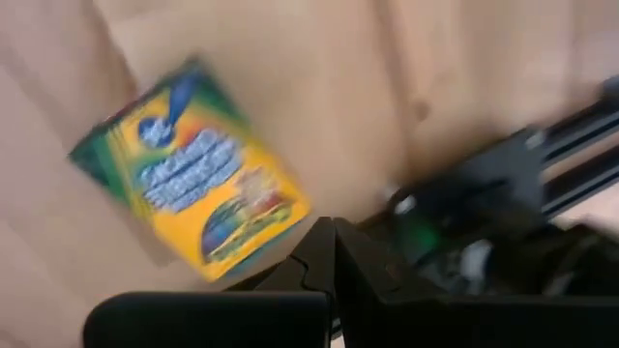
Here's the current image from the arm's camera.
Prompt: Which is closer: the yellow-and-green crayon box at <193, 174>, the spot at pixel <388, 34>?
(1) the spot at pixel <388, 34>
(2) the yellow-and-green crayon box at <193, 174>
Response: 2

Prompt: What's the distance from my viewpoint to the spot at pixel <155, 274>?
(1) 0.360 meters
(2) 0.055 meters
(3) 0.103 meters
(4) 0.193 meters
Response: 4

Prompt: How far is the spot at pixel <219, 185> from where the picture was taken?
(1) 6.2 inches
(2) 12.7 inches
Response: 1

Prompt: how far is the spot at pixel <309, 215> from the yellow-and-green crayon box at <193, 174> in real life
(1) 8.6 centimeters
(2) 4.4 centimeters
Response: 1

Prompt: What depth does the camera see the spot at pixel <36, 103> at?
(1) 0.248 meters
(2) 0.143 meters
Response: 2

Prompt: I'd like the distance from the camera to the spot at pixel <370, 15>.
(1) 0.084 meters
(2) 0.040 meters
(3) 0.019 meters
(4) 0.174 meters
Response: 4

